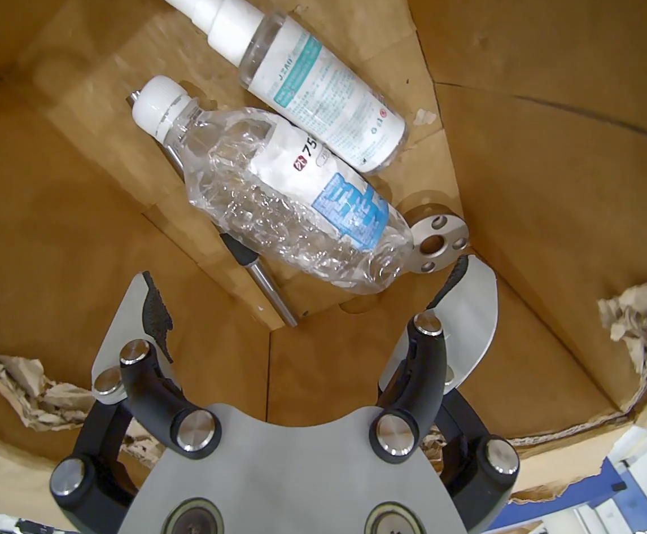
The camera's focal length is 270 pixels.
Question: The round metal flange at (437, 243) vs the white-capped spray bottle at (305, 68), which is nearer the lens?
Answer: the white-capped spray bottle

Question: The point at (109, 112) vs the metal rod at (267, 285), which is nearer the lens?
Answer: the point at (109, 112)

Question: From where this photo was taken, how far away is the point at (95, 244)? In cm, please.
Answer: ~15.4 cm

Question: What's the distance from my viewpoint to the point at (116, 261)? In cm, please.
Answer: ~16.3 cm

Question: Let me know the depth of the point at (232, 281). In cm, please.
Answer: ~24.8 cm

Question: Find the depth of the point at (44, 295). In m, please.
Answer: ~0.119 m

